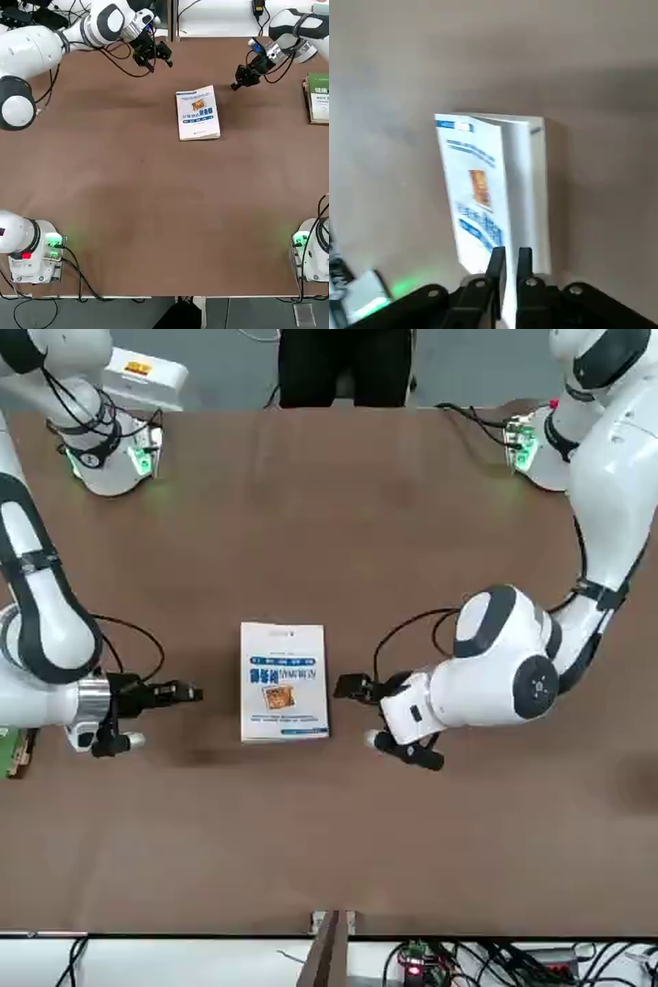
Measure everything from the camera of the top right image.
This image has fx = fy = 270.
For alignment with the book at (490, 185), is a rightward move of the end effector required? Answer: No.
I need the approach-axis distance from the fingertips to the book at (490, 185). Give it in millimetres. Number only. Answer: 132
